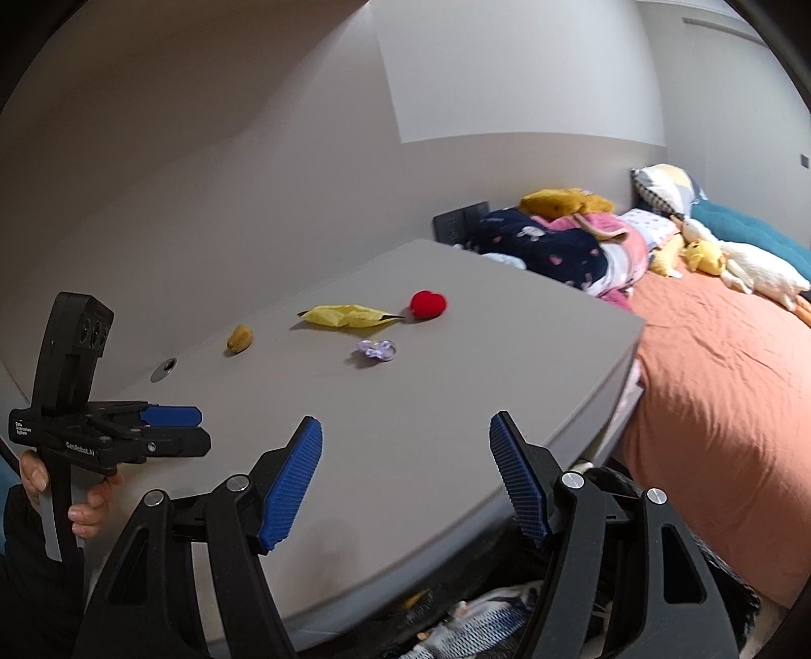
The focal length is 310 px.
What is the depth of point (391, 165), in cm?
55.3
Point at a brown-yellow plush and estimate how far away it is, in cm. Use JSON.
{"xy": [553, 202], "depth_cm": 67.7}
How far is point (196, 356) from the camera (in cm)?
44.7
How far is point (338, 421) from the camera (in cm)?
28.6
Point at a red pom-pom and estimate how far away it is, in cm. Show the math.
Pixel: (426, 305)
Opposite edges: (409, 305), (446, 305)
Span in pixels = 446 - 409 = 37 px
Actual span ~ 4.7 cm
Depth = focal length * actual span / span in pixels = 310 * 4.7 / 37 = 39.4 cm
